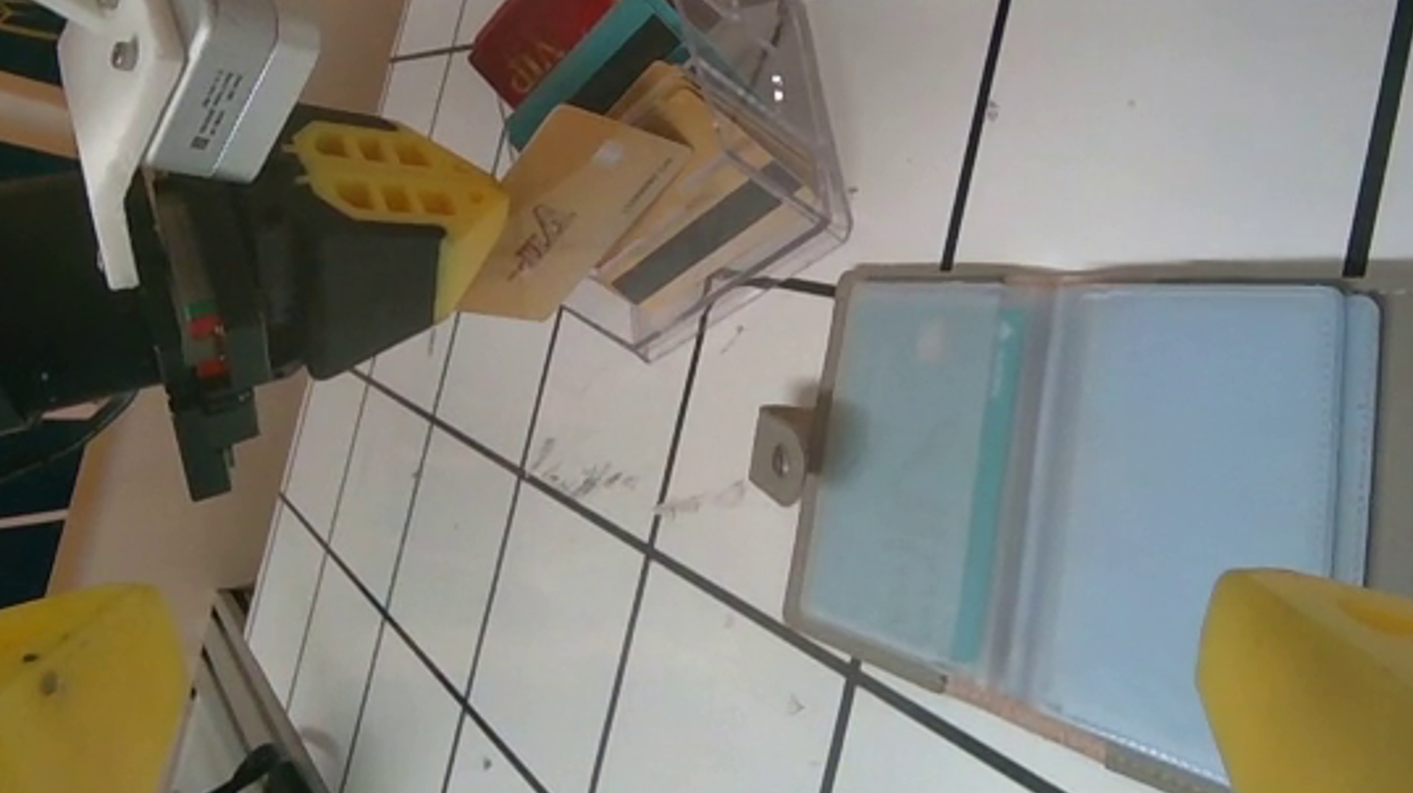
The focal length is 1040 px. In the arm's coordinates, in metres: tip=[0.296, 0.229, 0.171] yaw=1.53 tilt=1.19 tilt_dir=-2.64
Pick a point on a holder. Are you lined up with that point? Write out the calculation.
Holder: pixel (1138, 502)
Going straight down, the gripper lands at: (1403, 684)
Error right in the image: about -0.036 m
Error up in the image: about 0.038 m
Image right, in the arm's axes = (cos(yaw), sin(yaw)) = (cos(1.53), sin(1.53)) = (0.041, 0.999)
Image up, in the arm's axes = (-sin(yaw), cos(yaw)) = (-0.999, 0.041)
Move = error right * image right + error up * image up = -0.036 * (0.041, 0.999) + 0.038 * (-0.999, 0.041) = (-0.039, -0.034) m
Target = tip + move = (0.296, 0.229) + (-0.039, -0.034) = (0.257, 0.195) m
Distance to move = sqrt((-0.039)^2 + (-0.034)^2) = 0.052 m
Lined up (within 0.02 m)? 0.052 >= 0.02, so no
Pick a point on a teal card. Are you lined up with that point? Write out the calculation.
Teal card: pixel (996, 445)
Going straight down, the gripper lands at: (1403, 684)
Error right in the image: about -0.067 m
Error up in the image: about 0.057 m
Image right, in the arm's axes = (cos(yaw), sin(yaw)) = (cos(1.53), sin(1.53)) = (0.041, 0.999)
Image up, in the arm's axes = (-sin(yaw), cos(yaw)) = (-0.999, 0.041)
Move = error right * image right + error up * image up = -0.067 * (0.041, 0.999) + 0.057 * (-0.999, 0.041) = (-0.060, -0.065) m
Target = tip + move = (0.296, 0.229) + (-0.060, -0.065) = (0.236, 0.164) m
Distance to move = sqrt((-0.060)^2 + (-0.065)^2) = 0.088 m
Lined up (within 0.02 m)? 0.088 >= 0.02, so no
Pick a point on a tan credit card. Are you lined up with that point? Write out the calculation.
Tan credit card: pixel (568, 214)
Going straight down, the gripper lands at: (1403, 684)
Error right in the image: about -0.164 m
Error up in the image: about 0.141 m
Image right, in the arm's axes = (cos(yaw), sin(yaw)) = (cos(1.53), sin(1.53)) = (0.041, 0.999)
Image up, in the arm's axes = (-sin(yaw), cos(yaw)) = (-0.999, 0.041)
Move = error right * image right + error up * image up = -0.164 * (0.041, 0.999) + 0.141 * (-0.999, 0.041) = (-0.148, -0.158) m
Target = tip + move = (0.296, 0.229) + (-0.148, -0.158) = (0.148, 0.071) m
Distance to move = sqrt((-0.148)^2 + (-0.158)^2) = 0.216 m
Lined up (within 0.02 m)? 0.216 >= 0.02, so no
